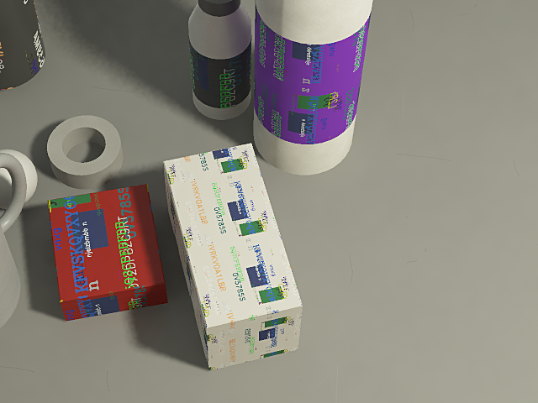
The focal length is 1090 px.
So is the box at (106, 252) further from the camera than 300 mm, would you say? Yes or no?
yes

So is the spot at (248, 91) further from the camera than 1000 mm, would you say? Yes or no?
no

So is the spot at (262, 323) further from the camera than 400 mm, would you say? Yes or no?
yes

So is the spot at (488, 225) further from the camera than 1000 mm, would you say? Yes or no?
no

